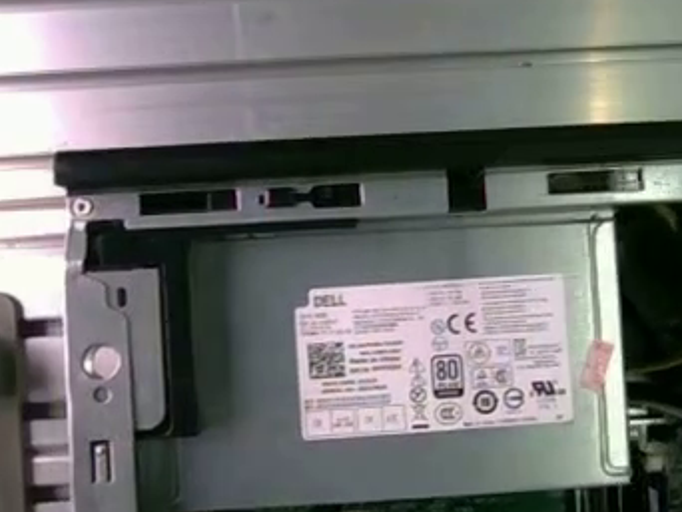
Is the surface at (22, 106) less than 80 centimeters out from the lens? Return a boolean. true
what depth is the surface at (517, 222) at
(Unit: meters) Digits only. 0.226
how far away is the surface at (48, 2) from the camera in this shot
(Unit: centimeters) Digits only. 38.3
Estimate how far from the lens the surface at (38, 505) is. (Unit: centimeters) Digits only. 37.1
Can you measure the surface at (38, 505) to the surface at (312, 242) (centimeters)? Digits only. 23.5
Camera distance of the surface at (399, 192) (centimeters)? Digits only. 21.7
